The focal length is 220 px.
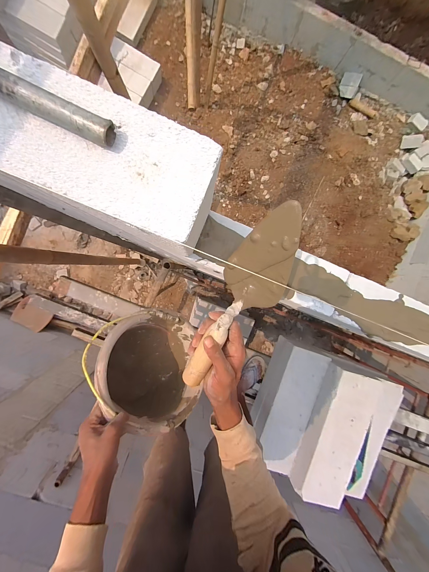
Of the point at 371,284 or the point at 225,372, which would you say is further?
the point at 371,284

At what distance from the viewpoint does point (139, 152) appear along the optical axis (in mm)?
199

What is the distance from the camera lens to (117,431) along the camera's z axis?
0.410 m

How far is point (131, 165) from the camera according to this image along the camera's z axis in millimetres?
199

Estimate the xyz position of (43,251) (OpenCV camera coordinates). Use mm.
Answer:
(-849, -169, 1097)

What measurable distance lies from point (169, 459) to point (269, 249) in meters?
0.625

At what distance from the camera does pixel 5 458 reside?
4.175 ft

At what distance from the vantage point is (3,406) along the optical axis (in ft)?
5.237

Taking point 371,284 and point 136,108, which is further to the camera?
point 371,284

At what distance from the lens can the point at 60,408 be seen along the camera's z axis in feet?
5.632

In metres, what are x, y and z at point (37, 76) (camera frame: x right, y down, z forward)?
(-0.151, -0.179, 0.189)

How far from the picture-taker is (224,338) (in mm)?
339

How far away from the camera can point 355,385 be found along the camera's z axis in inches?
39.13

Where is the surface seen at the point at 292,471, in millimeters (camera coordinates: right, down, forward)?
(387, 919, 1096)

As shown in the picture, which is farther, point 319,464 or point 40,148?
point 319,464

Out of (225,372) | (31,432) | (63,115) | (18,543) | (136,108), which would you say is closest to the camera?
(63,115)

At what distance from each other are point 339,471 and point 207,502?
2.771ft

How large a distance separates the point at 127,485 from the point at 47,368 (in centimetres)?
160.2

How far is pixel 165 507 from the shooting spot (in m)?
0.528

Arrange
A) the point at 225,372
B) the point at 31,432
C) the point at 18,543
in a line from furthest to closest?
the point at 31,432, the point at 18,543, the point at 225,372

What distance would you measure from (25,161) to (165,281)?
1.567m

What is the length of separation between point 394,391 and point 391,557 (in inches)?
56.64
